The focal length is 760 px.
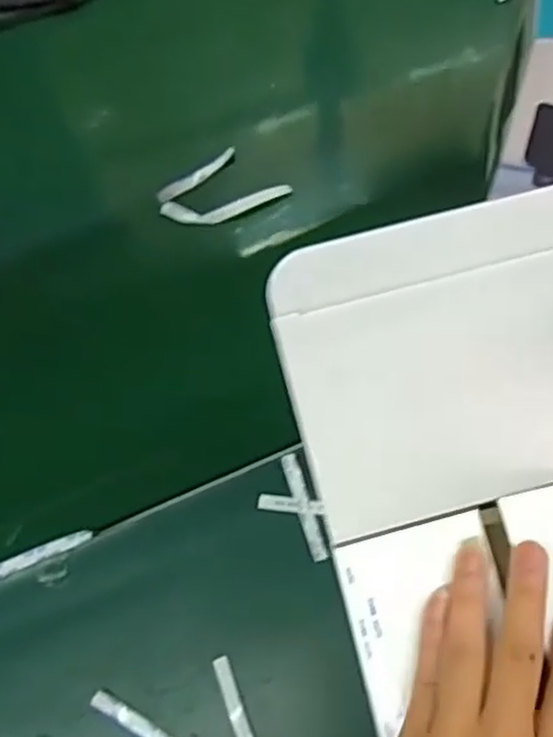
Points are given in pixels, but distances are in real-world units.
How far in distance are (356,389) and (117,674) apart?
1.201ft

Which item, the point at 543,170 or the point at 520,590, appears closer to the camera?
the point at 520,590

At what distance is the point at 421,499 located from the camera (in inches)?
13.39

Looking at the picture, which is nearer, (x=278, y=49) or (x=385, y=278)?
(x=385, y=278)

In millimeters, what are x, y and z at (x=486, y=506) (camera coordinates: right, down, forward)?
(99, 65, 338)

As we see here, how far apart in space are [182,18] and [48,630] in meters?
1.206

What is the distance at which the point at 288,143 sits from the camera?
5.719ft

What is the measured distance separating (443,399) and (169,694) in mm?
365

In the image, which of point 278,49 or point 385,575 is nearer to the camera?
point 385,575

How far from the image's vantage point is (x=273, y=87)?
1641mm

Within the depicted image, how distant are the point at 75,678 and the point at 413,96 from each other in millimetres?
1500

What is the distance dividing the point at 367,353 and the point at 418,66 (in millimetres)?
1518

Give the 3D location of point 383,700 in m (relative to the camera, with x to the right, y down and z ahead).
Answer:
(0.049, 0.150, 0.324)

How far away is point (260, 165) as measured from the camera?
1.754m

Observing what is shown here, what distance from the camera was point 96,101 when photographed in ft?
4.758

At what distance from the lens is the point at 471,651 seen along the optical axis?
0.303 metres

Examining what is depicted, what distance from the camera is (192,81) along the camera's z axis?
1.549 metres

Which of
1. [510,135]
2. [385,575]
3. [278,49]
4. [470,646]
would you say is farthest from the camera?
[278,49]

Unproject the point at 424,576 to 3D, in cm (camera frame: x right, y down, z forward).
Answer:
(6.9, 9.6, 33.5)

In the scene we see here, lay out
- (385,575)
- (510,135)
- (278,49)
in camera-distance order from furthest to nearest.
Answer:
(278,49)
(510,135)
(385,575)

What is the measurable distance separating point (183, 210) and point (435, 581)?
1.557 ft

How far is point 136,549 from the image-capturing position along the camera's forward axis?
60.1 cm

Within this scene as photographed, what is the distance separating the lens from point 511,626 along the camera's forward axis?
30.4 cm
